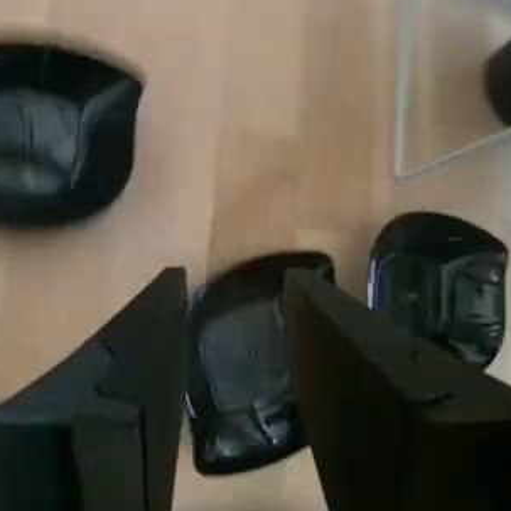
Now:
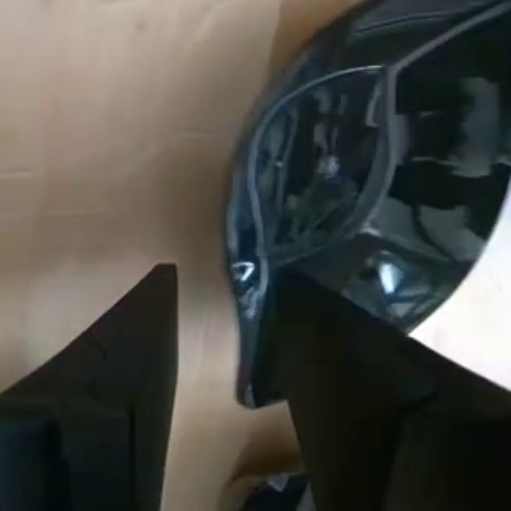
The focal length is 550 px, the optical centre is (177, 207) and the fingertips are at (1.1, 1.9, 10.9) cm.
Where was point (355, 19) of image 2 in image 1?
[228, 280]
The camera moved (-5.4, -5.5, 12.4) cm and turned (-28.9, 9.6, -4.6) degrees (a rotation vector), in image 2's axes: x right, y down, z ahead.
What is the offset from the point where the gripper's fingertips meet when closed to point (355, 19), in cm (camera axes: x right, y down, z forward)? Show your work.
Match in image 1: (228, 280)
Lens distortion: small
Without the rotation = (228, 280) rotated by (28.9, -9.6, 4.6) degrees = (139, -8)
Shift in x = 139 − 355 = -216 px
Pixels from centre = 139 − 177 = -38 px
Depth = (focal length × move right − pixels from centre × move ahead) / shift = (550 × (-5.4) − (-38) × 12.4) / (-216) = (-2970 − (-471.2)) / (-216) = -2498.8 / (-216) = 11.6 cm
Right of the camera = (x − centre x) × depth / focal length = (355 − 177) × 11.6 / 550 = 3.8 cm
Down from the camera = (y − centre y) × depth / focal length = (19 − 207) × 11.6 / 550 = -4.0 cm
Offset = (right, down, depth) − fingertips = (3.8, -4.0, 11.6) − (1.1, 1.9, 10.9) = (2.7, -5.9, 0.7) cm
Would closing now pinch that exact spot? no
